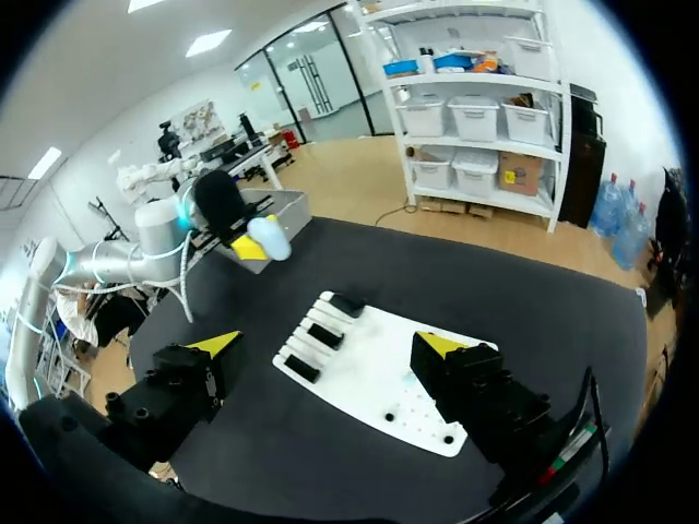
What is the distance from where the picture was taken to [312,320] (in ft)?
1.211

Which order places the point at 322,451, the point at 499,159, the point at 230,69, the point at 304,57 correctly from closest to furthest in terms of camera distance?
the point at 322,451 < the point at 499,159 < the point at 304,57 < the point at 230,69

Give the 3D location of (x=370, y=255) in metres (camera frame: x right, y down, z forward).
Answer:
(0.067, 0.002, 0.445)

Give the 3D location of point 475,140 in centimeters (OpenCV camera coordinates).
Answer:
(82.6, -67.9, 106.2)

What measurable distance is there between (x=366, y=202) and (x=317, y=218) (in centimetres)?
149.8

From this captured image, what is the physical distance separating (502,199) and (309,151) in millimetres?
3295

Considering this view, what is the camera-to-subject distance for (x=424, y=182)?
159.2 cm

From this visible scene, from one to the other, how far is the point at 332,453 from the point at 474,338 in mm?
239

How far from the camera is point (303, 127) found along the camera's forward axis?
4.031m

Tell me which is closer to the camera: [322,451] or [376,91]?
[322,451]

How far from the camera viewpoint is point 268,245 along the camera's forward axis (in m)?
0.239

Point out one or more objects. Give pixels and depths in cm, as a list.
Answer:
- board (382, 382): 26.1 cm

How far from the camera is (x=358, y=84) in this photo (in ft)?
9.323

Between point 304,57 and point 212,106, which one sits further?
point 212,106

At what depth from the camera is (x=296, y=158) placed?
3661 mm

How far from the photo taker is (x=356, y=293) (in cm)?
39.2

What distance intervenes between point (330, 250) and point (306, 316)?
161mm

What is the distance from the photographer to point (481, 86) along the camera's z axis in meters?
1.074
